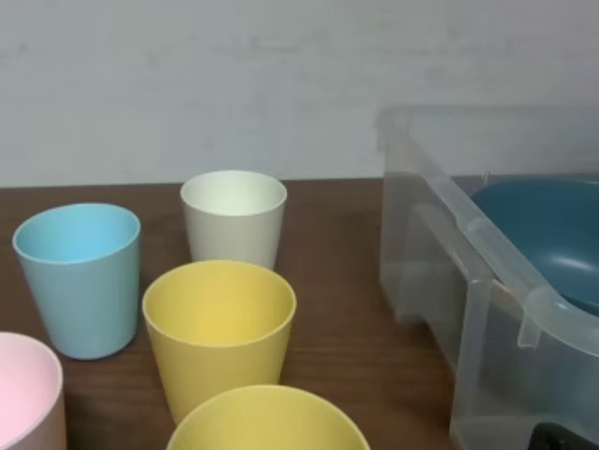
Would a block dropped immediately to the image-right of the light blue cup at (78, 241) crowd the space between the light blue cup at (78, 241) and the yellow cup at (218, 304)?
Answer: yes
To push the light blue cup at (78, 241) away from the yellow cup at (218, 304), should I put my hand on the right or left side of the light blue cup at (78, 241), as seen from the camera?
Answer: right
